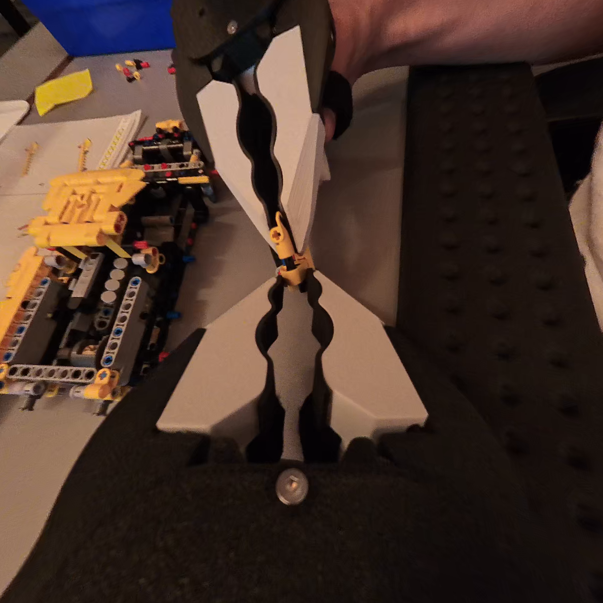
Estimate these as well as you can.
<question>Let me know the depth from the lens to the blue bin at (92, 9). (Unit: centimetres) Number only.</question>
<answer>35.0</answer>
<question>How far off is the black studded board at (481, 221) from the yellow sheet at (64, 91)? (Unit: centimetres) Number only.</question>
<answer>54.1</answer>
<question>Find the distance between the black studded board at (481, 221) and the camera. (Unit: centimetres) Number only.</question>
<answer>17.3</answer>
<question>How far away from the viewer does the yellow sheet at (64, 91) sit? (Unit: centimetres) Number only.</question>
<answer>36.8</answer>
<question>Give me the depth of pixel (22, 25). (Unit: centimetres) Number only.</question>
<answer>152.3</answer>
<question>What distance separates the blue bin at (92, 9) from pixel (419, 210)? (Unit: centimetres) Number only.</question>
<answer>51.0</answer>
